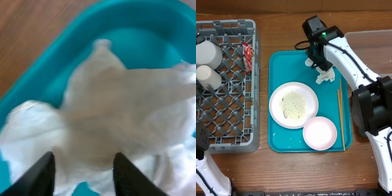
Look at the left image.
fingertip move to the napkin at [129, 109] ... right: 1.0 in / up: 0.9 in / forward: 0.7 in
